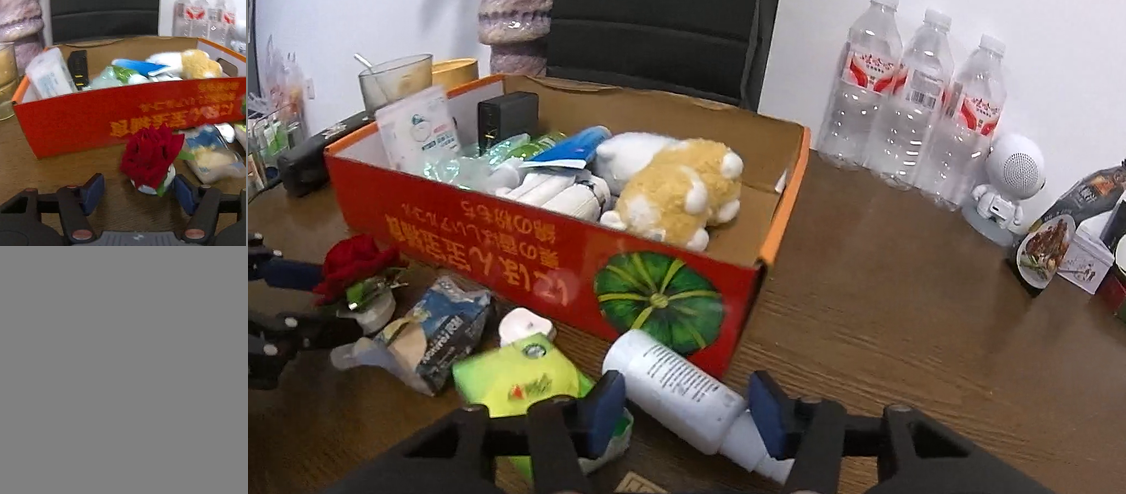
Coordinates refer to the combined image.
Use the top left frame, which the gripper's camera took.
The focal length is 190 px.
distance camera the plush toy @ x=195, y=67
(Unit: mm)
275 mm
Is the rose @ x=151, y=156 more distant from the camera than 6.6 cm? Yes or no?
yes
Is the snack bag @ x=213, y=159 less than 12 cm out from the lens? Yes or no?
no
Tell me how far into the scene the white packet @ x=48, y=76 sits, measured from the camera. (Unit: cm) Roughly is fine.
20 cm
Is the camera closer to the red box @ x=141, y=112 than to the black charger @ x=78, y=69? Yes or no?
yes
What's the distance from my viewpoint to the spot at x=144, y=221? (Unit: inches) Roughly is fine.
5 in
